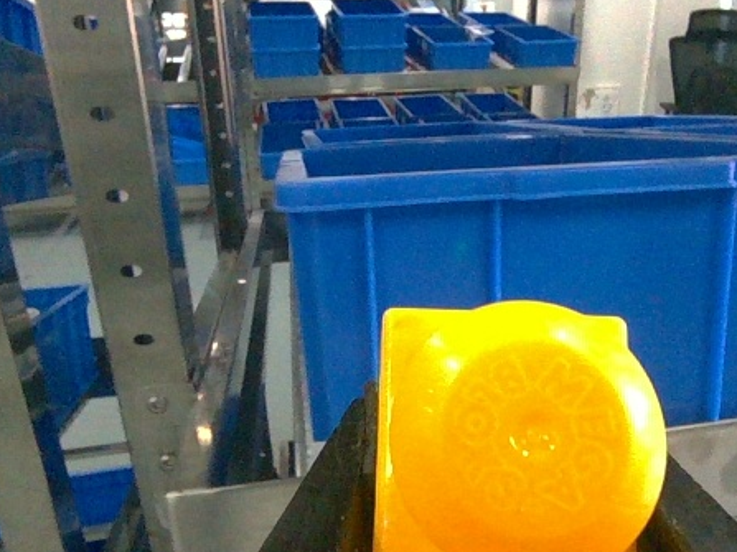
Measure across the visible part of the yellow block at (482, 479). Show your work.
True span ≈ 2.9 cm
Edges: (377, 475), (660, 488)
Apparent span = √((660 − 377)² + (488 − 475)²) = 283 px
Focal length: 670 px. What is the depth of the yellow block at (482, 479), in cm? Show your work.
Distance from the camera = focal length × true span ÷ apparent span = 670 × 2.9 ÷ 283 = 6.9 cm
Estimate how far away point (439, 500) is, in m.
0.067
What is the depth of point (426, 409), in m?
0.069
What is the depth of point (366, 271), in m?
0.343
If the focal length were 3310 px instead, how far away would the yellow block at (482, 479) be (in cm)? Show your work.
Distance from the camera = focal length × true span ÷ apparent span = 3310 × 2.9 ÷ 283 = 33.9 cm
